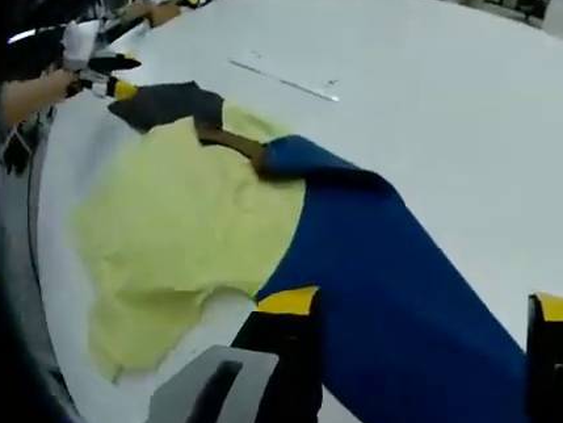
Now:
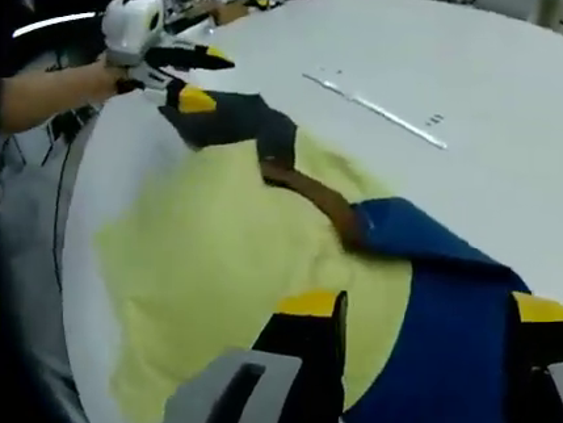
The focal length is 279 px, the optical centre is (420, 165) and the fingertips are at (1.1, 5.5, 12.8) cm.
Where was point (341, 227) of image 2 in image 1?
[256, 163]
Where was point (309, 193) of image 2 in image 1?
[233, 145]
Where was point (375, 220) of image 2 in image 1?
[277, 150]
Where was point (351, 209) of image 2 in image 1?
[262, 148]
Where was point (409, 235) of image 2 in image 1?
[301, 157]
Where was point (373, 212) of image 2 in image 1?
[276, 146]
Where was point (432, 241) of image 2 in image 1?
[318, 159]
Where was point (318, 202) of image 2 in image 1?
[240, 149]
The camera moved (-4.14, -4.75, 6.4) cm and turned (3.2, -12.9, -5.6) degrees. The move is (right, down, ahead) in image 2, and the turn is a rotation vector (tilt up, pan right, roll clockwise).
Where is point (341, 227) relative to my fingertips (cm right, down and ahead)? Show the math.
In image 1: (256, 163)
Lens distortion: too large to triangulate
Depth by eye ≈ 19.7 cm
Right of the camera ≈ -5.8 cm
Down from the camera ≈ 4.6 cm
From the fingertips = (right, down, depth) − fingertips = (-5.8, 4.6, 19.7) − (1.1, 5.5, 12.8) = (-6.9, -0.9, 6.9) cm
Would the fingertips close on that exact spot? no
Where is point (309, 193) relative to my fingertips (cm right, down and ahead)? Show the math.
In image 1: (233, 145)
Lens distortion: too large to triangulate
Depth by eye ≈ 22.4 cm
Right of the camera ≈ -9.5 cm
Down from the camera ≈ 2.4 cm
From the fingertips = (right, down, depth) − fingertips = (-9.5, 2.4, 22.4) − (1.1, 5.5, 12.8) = (-10.6, -3.1, 9.6) cm
Would the fingertips close on that exact spot? no
